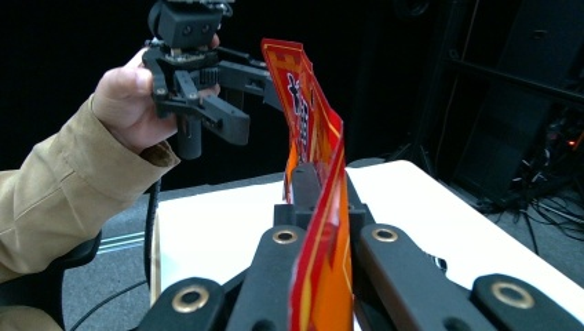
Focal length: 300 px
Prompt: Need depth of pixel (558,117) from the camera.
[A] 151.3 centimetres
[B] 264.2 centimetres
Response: [A] 151.3 centimetres

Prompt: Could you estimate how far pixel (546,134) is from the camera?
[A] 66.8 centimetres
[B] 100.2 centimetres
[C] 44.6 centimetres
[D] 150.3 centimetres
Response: [D] 150.3 centimetres

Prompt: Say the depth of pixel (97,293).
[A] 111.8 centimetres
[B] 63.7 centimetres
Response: [A] 111.8 centimetres

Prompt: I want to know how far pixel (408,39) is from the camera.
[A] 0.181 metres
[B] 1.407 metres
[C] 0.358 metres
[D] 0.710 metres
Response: [B] 1.407 metres

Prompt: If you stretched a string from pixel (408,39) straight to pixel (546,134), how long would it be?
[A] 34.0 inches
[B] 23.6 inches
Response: [A] 34.0 inches

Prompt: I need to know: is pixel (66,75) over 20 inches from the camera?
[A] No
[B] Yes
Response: [B] Yes

